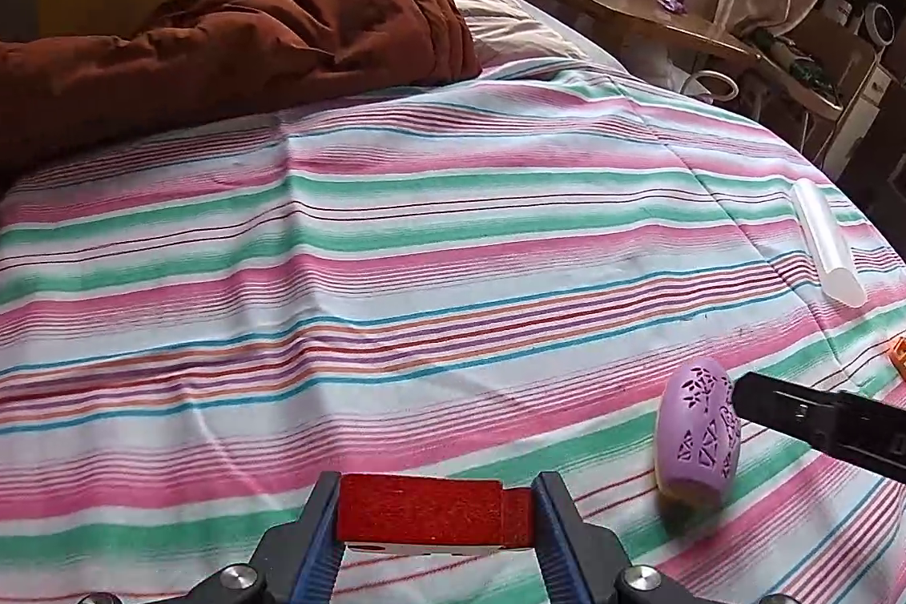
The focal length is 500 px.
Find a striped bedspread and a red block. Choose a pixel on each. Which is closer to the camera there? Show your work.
Striped bedspread: at (450, 241), depth ≈ 26.0 cm
Red block: at (430, 513), depth ≈ 10.5 cm
Compare the depths: 10.5 < 26.0
Closer: red block
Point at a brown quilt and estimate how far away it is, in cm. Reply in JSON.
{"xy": [226, 25], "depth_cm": 26.2}
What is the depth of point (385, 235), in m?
0.26
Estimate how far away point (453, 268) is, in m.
0.25
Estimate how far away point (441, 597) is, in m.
0.15
